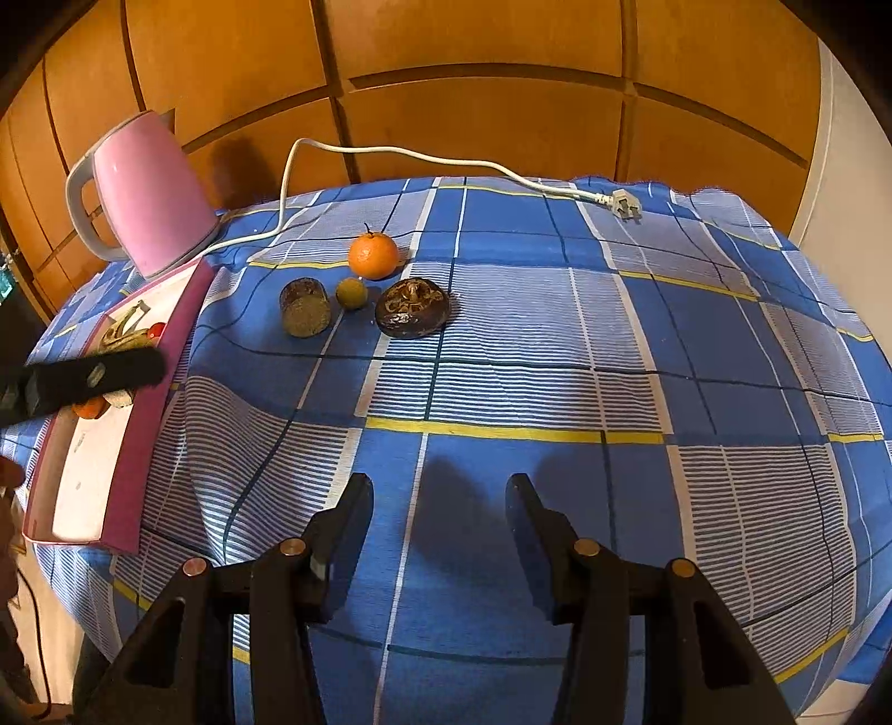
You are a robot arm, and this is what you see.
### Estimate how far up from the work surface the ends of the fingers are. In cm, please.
about 2.6 cm

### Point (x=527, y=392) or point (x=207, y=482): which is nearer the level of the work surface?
point (x=527, y=392)

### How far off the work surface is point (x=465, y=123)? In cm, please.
about 7.3 cm

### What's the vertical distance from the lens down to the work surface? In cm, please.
about 15.2 cm

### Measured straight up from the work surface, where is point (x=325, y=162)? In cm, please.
about 3.9 cm

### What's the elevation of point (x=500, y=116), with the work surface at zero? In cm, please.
about 8.3 cm

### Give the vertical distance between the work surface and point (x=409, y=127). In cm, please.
about 7.3 cm

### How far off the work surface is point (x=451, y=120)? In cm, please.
about 7.9 cm

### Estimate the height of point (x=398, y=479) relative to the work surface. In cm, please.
about 0.0 cm

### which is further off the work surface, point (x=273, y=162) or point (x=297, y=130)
point (x=297, y=130)

